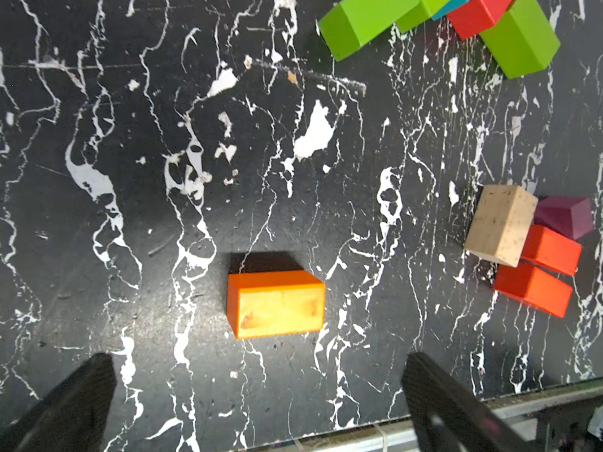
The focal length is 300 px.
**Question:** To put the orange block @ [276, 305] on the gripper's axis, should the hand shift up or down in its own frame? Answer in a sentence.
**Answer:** Move down.

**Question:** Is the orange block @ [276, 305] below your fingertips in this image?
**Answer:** No.

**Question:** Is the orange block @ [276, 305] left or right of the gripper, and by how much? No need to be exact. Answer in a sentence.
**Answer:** It's 10 millimeters to the right.

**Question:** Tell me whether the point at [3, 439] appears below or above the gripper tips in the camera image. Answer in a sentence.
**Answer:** In the camera image, the point at [3, 439] is below the gripper tips.

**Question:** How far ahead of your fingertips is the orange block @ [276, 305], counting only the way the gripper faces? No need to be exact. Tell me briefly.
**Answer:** 74 millimeters more.

